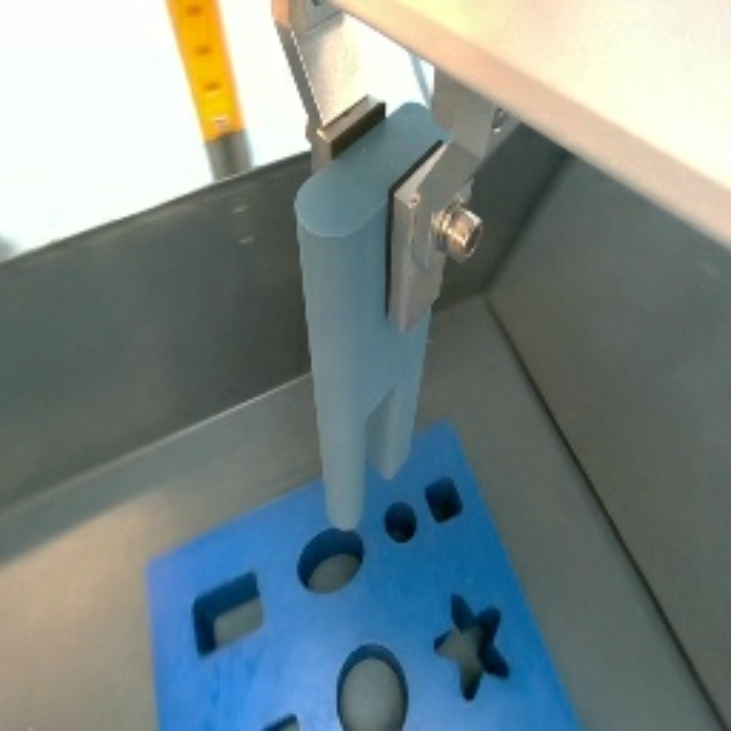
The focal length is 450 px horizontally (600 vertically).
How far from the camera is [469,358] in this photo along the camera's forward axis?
16.78 inches

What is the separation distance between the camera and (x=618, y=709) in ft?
0.987

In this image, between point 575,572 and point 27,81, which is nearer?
point 575,572

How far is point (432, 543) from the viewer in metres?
0.303

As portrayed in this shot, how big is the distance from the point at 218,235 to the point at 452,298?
0.760ft

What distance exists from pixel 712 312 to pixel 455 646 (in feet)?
0.838

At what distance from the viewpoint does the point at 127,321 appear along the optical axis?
0.335 metres

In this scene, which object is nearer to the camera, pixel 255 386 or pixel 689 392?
pixel 689 392

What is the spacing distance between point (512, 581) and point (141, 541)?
11.18 inches

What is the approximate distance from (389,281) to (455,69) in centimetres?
6.1

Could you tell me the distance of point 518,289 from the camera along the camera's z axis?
42.9cm

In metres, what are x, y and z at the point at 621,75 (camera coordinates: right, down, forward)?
(0.037, -0.030, 0.061)

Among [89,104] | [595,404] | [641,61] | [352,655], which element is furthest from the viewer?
[89,104]

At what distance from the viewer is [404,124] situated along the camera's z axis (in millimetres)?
132

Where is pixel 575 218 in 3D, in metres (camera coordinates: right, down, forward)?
(0.193, -0.098, 0.393)

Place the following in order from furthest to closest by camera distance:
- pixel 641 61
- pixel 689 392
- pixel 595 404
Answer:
pixel 595 404
pixel 689 392
pixel 641 61

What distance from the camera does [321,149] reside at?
0.410 ft

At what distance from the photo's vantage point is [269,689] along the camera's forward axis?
26.8cm

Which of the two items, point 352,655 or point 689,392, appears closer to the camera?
point 352,655

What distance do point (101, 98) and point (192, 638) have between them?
1.160ft

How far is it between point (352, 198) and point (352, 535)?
0.233 meters

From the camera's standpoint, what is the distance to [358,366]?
0.145m

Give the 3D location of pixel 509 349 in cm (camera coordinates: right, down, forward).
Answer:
(14.7, -1.1, 43.0)
